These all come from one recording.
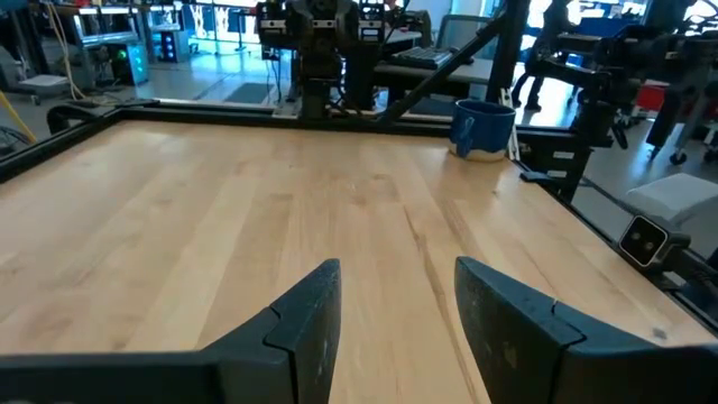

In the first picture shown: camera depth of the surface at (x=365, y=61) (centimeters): 110.8
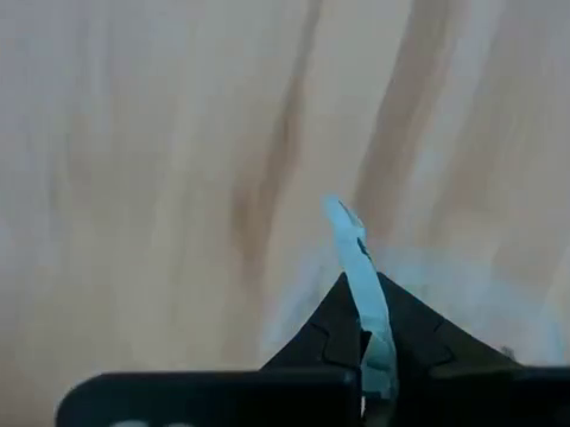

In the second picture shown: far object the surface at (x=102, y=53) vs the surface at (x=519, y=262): surface at (x=519, y=262)
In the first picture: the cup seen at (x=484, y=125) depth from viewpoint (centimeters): 59.9
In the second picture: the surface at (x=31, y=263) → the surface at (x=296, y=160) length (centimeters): 13.4
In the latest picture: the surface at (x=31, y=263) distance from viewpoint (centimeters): 19.1
